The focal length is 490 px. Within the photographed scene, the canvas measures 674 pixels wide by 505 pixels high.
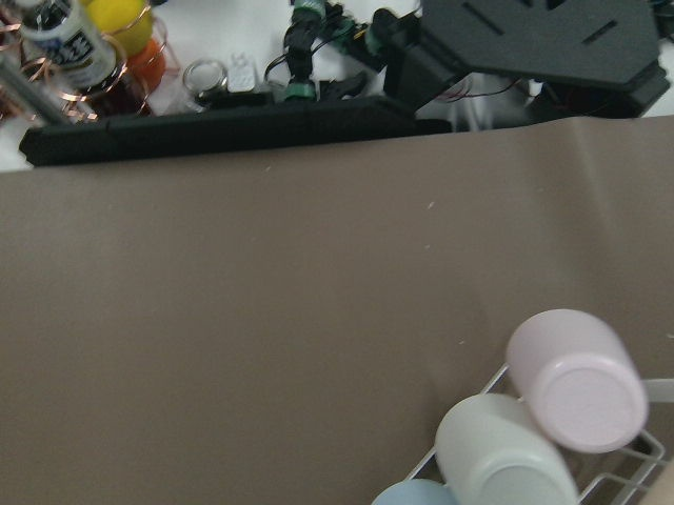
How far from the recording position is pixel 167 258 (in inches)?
19.53

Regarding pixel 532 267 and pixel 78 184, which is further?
pixel 78 184

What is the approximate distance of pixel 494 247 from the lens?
0.473m

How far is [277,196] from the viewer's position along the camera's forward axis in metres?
0.510

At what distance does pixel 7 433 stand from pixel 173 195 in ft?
0.889

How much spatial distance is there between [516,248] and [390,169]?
149 mm

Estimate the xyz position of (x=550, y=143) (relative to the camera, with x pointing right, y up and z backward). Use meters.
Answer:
(0.220, 0.116, -0.506)

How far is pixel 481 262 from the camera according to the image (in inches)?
18.47

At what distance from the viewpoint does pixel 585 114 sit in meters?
0.519

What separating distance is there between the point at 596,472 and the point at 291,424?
25.7 centimetres

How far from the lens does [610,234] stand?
469 millimetres

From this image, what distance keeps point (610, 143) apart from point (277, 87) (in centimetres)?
37.4

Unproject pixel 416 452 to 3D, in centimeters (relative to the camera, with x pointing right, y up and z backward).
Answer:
(6.7, -16.7, -41.5)

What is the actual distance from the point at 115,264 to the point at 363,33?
14.98 inches

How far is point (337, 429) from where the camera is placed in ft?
1.398

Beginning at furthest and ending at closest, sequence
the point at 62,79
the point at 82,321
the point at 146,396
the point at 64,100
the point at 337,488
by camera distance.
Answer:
1. the point at 64,100
2. the point at 62,79
3. the point at 82,321
4. the point at 146,396
5. the point at 337,488

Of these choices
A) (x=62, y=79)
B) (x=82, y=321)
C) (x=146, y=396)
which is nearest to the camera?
(x=146, y=396)

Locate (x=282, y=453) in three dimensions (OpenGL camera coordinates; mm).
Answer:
(-47, -171, -422)

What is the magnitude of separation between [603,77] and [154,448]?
0.534m

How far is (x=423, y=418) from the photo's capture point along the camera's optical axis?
0.424 metres

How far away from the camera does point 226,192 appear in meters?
0.515

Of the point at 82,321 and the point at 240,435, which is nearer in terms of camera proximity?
the point at 240,435

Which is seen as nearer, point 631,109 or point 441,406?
point 441,406
